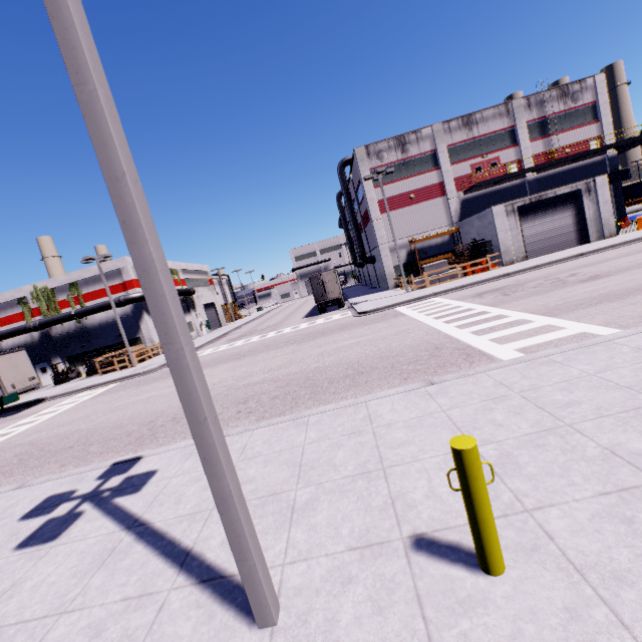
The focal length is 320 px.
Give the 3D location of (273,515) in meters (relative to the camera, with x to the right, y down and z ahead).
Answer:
(-0.63, 2.58, 4.27)

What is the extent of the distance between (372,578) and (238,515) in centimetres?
145

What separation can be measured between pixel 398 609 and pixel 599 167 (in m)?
44.3

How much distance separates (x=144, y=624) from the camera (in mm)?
3197

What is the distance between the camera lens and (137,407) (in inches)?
542

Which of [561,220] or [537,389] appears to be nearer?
[537,389]

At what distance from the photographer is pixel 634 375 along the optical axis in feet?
17.0

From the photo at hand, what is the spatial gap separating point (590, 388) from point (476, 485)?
3.97 metres

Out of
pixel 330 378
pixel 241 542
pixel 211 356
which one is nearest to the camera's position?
pixel 241 542

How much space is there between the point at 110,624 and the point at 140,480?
3304mm

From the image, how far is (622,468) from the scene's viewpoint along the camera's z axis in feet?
11.3

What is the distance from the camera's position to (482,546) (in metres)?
2.72

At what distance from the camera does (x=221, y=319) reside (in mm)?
56469

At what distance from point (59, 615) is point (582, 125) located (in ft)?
152

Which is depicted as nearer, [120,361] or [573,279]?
[573,279]

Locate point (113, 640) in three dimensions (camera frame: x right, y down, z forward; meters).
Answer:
(-2.01, 3.10, 3.12)

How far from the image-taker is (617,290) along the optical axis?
11.3 metres

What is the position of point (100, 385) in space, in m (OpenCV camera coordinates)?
(-16.33, 4.80, 23.81)

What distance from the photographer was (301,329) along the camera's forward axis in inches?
963

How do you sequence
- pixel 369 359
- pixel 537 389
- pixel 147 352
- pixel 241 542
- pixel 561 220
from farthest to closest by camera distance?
pixel 147 352 > pixel 561 220 > pixel 369 359 > pixel 537 389 > pixel 241 542

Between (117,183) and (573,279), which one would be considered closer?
(117,183)

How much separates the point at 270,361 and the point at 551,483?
1317cm

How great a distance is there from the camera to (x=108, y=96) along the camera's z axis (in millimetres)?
2416
